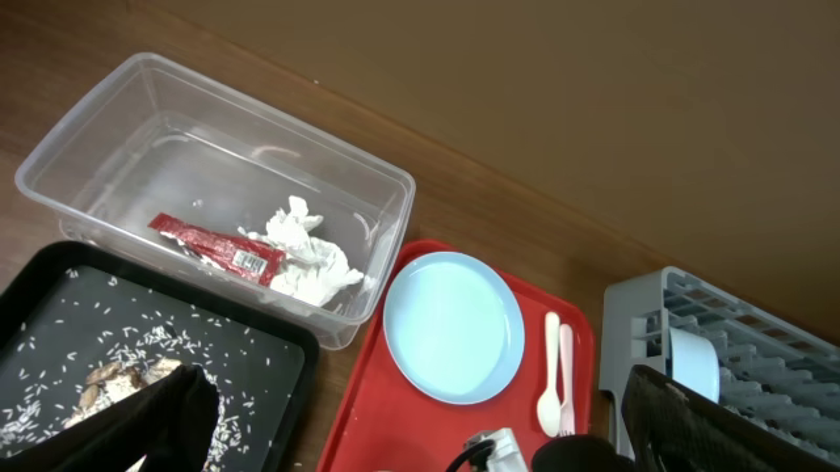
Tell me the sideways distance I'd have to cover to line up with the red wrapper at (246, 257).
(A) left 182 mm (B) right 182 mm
A
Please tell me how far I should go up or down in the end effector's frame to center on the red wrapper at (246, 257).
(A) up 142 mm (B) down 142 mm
B
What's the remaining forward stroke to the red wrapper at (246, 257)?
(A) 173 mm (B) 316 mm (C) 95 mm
B
